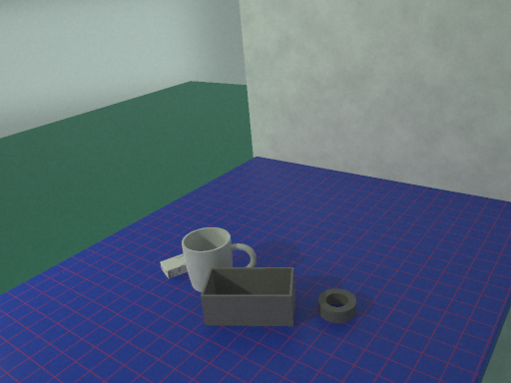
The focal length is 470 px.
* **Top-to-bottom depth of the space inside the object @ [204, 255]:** 7.4 cm
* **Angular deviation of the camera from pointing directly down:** 66 degrees
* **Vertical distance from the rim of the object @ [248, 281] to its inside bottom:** 4.9 cm
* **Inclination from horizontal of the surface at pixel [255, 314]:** 90 degrees
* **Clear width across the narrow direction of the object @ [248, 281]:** 6.4 cm
